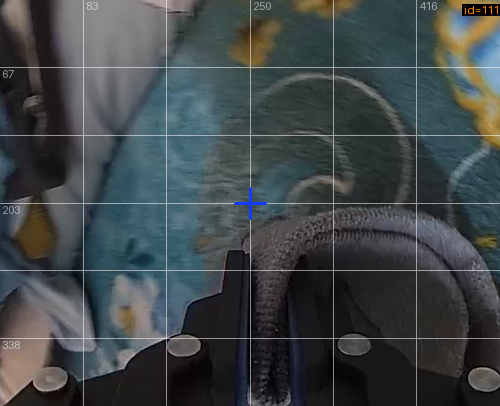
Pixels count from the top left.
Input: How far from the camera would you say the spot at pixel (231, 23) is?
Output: Approx. 21.6 cm.
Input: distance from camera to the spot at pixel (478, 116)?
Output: Approx. 13.8 cm.
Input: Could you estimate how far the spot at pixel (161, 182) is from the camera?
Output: Approx. 27.9 cm.
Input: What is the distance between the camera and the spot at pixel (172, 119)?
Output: Approx. 26.3 cm.
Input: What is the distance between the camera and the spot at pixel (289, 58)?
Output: Approx. 19.4 cm.
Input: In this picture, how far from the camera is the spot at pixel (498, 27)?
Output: Approx. 12.5 cm.
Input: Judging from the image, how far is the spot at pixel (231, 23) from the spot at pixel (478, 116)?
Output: Approx. 13.9 cm.
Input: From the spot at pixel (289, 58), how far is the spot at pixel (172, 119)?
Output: Approx. 9.8 cm.
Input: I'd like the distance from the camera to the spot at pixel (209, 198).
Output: Approx. 24.7 cm.
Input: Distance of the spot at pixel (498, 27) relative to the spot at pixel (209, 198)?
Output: Approx. 17.6 cm.
